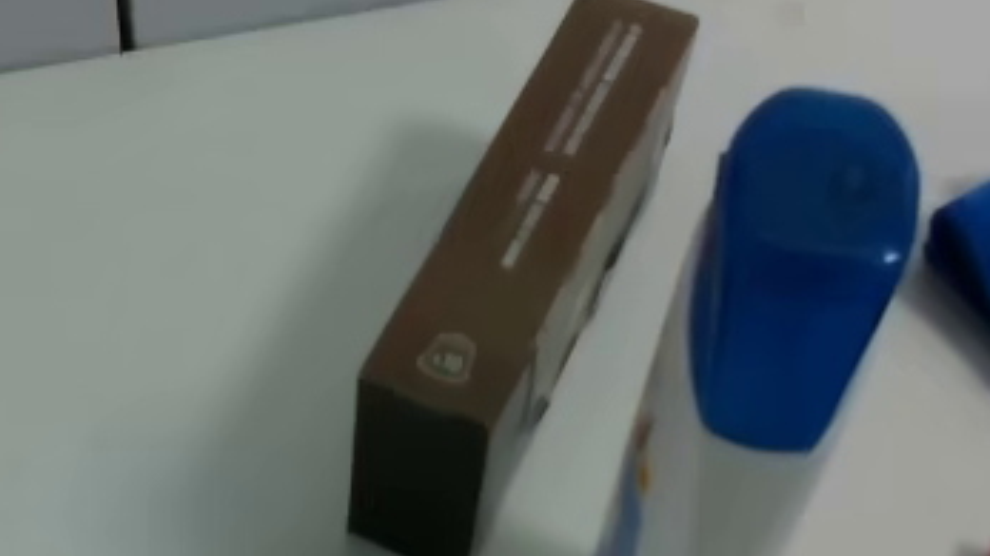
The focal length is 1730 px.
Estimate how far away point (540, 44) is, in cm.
55.5
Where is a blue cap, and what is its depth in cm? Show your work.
Position in the image: (814, 212)
Edge pixels: (756, 445), (844, 94)
Size in pixels = sqrt((844 - 756)^2 + (445 - 94)^2) = 362 px
True size: about 6.3 cm
Distance = focal length * true size / size in pixels = 1730 * 6.3 / 362 = 30.1 cm
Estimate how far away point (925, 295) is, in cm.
49.8
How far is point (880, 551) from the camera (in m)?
0.45
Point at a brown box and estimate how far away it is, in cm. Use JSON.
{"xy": [466, 363], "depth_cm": 39.0}
